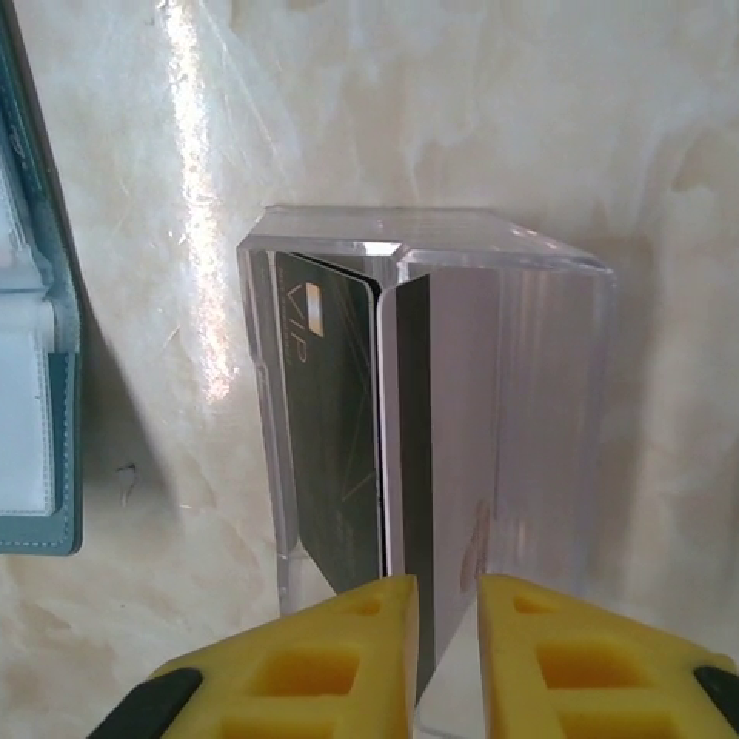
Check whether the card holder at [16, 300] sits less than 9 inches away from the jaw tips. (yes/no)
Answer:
yes
